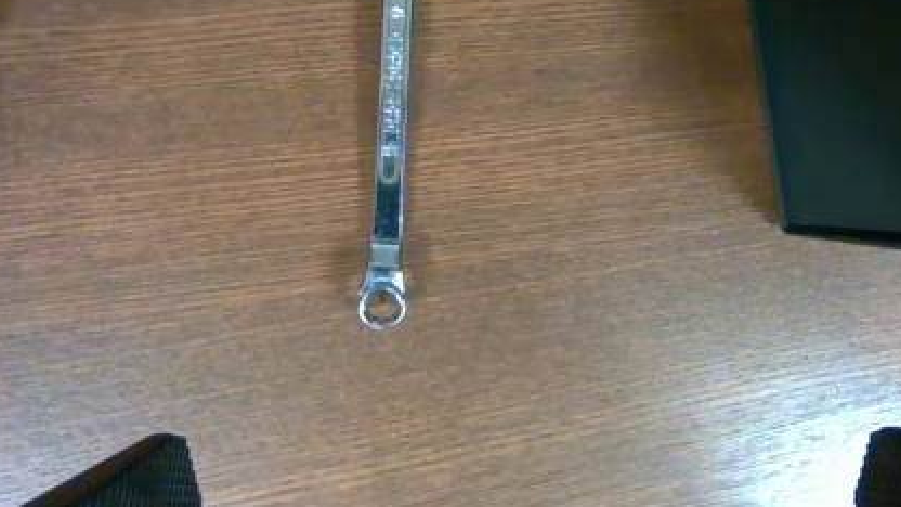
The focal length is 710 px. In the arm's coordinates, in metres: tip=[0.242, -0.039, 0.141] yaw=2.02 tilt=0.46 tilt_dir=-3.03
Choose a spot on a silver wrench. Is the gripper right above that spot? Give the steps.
Silver wrench: pixel (388, 302)
Spot straight below the gripper: (459, 304)
Offset right in the picture: about -0.025 m
Offset up in the picture: about 0.001 m
Picture right, in the arm's axes = (cos(yaw), sin(yaw)) = (cos(2.02), sin(2.02)) = (-0.434, 0.901)
Picture up, in the arm's axes = (-sin(yaw), cos(yaw)) = (-0.901, -0.434)
Move = offset right * picture right + offset up * picture up = -0.025 * (-0.434, 0.901) + 0.001 * (-0.901, -0.434) = (0.010, -0.023) m
Target = tip + move = (0.242, -0.039) + (0.010, -0.023) = (0.252, -0.062) m
Length of the move = sqrt(0.010^2 + (-0.023)^2) = 0.025 m
Lined up (within 0.02 m)? 0.025 >= 0.02, so no
